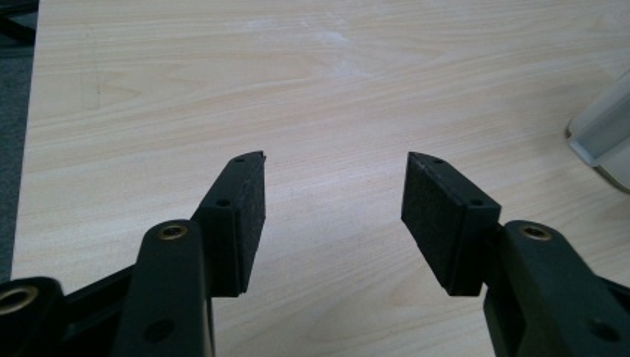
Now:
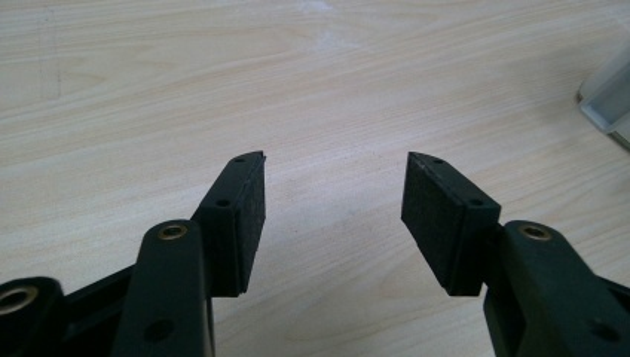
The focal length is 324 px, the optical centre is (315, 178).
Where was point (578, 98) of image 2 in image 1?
[567, 134]
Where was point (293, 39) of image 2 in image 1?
[312, 66]
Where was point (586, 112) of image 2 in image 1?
[573, 147]
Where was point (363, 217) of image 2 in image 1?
[376, 232]
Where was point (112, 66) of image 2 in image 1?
[147, 81]
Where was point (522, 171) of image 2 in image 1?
[517, 197]
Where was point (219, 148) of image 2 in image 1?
hidden
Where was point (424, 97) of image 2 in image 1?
[430, 125]
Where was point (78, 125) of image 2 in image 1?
[116, 135]
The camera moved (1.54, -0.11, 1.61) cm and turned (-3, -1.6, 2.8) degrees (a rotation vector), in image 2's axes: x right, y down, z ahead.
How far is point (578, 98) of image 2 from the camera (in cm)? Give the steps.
Same point in image 1: (567, 134)
Lens distortion: small
Corrected for the turn = (567, 134) rotated by (3, 1.6, -2.8) degrees = (581, 102)
Shift in y = 102 - 98 = 4 px, too small to triangulate
Estimated depth ≈ 22.0 cm
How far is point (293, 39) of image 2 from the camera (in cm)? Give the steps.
Same point in image 1: (312, 66)
Lens distortion: small
Corrected for the turn = (312, 66) rotated by (3, 1.6, -2.8) degrees = (315, 47)
Shift in x = 315 - 293 = 22 px
Pixels from centre = 315 - 315 = 0 px
Depth = (focal length · move right - pixels from centre · move ahead) / shift = (324 · 1.54 - 0 · 1.61) / 22 = (498.96 - 0) / 22 = 498.96 / 22 = 22.7 cm
